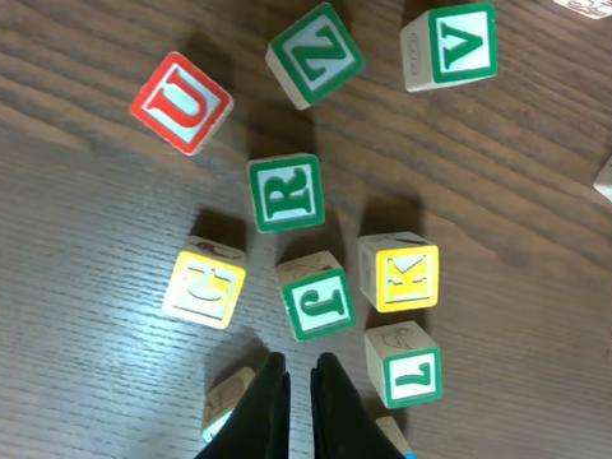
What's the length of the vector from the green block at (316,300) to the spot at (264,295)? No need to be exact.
Roughly 4 cm
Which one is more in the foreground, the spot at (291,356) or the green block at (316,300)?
The green block at (316,300)
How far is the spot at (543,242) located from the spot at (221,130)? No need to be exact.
Roughly 19 cm
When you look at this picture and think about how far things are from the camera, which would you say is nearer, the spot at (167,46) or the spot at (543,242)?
The spot at (167,46)
